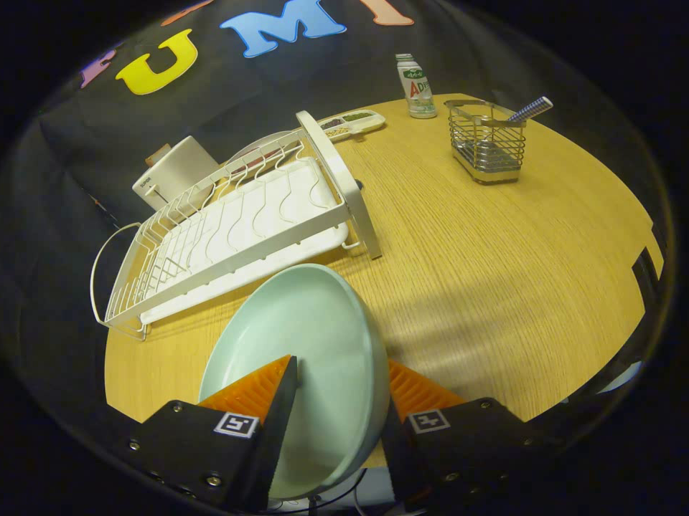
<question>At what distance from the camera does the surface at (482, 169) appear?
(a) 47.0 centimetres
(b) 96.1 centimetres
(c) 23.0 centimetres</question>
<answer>c</answer>
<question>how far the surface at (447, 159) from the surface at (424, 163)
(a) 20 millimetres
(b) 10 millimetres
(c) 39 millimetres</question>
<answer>c</answer>
